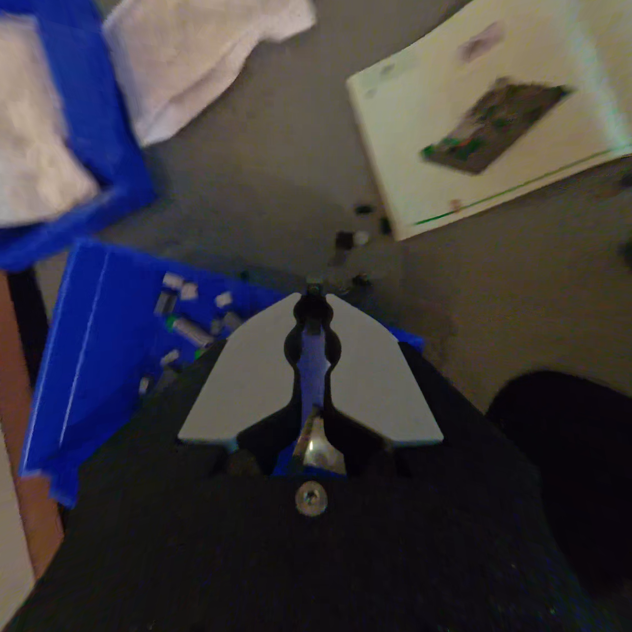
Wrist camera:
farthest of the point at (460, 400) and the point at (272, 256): The point at (272, 256).
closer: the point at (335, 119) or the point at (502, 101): The point at (502, 101).
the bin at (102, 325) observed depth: 25.7 centimetres.
